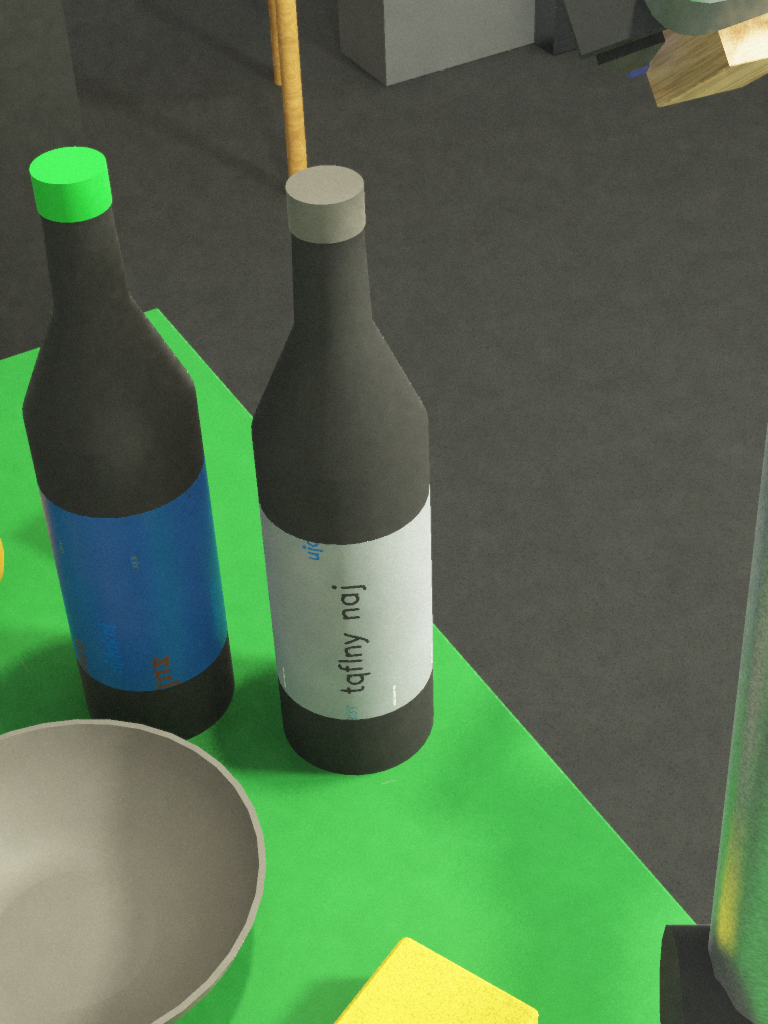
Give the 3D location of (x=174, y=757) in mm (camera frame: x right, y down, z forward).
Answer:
(-96, 113, 751)

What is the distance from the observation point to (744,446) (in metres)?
1.942

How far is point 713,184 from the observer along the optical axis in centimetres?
241.0

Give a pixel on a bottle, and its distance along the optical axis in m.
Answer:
[122, 475], 0.698 m

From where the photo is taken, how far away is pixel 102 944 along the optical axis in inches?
28.31

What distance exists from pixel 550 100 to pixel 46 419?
2074mm

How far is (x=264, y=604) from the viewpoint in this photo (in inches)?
34.85

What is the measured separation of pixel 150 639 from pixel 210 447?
248 millimetres

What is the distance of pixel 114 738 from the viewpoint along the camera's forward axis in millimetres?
759

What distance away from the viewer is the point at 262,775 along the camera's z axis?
31.27 inches

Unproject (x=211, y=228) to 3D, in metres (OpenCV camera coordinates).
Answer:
(-0.249, -0.410, 2.361)

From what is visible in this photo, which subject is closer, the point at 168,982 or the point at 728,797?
the point at 728,797

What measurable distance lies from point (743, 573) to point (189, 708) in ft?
3.574

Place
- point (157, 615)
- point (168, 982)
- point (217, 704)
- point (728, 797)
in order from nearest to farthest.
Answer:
point (728, 797) < point (168, 982) < point (157, 615) < point (217, 704)

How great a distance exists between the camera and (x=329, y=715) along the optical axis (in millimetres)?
767

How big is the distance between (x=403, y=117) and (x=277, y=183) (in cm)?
27.6

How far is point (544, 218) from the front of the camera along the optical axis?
235.2cm

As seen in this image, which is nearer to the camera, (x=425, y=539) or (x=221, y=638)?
(x=425, y=539)
